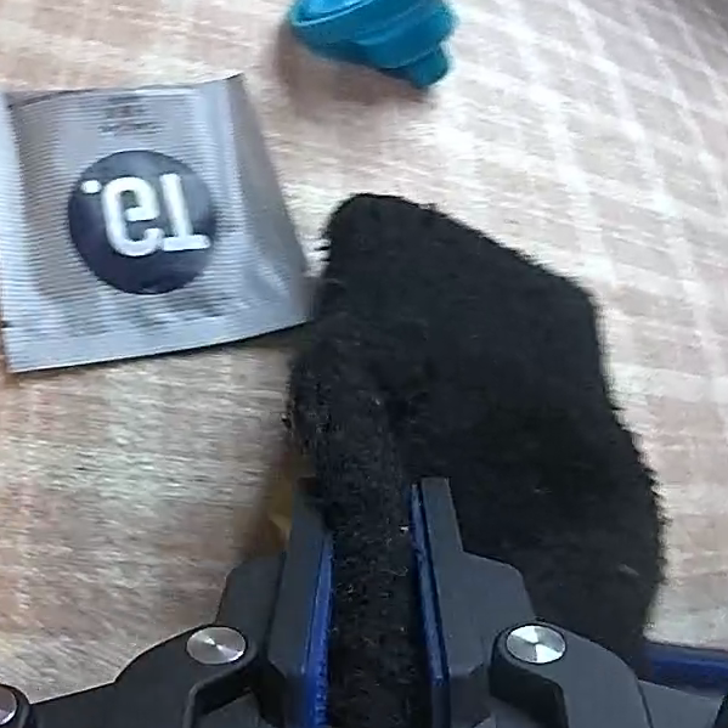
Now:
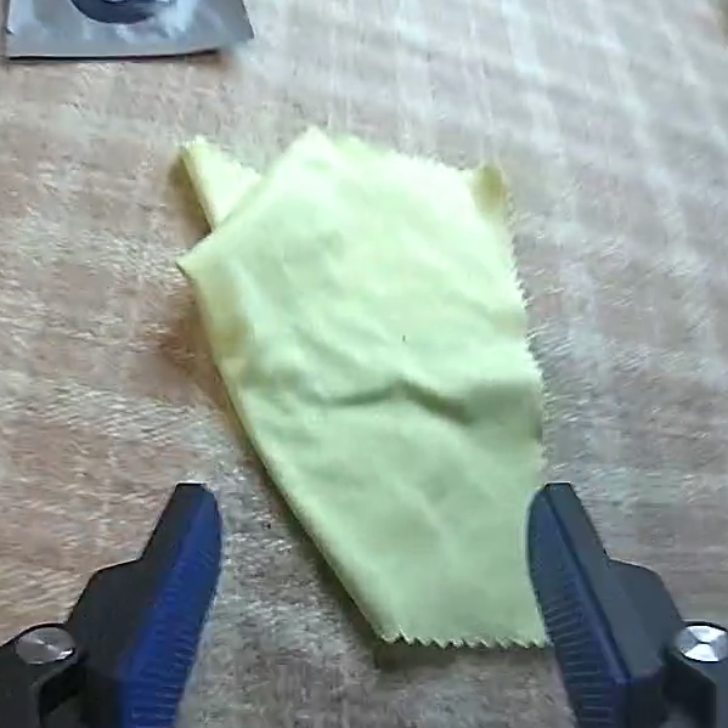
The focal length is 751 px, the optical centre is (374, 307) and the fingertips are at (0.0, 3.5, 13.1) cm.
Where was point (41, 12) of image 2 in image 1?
[44, 283]
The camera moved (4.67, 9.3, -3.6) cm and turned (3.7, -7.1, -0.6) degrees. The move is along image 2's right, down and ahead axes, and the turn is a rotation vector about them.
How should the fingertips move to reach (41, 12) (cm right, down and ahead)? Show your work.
In image 1: (44, 283)
Lens distortion: too large to triangulate
Depth by eye ≈ 19.8 cm
Right of the camera ≈ -10.0 cm
Down from the camera ≈ -8.9 cm
Offset = (right, down, depth) − fingertips = (-10.0, -8.9, 19.8) − (0.0, 3.5, 13.1) = (-10.0, -12.4, 6.7) cm
Between the fingers? no
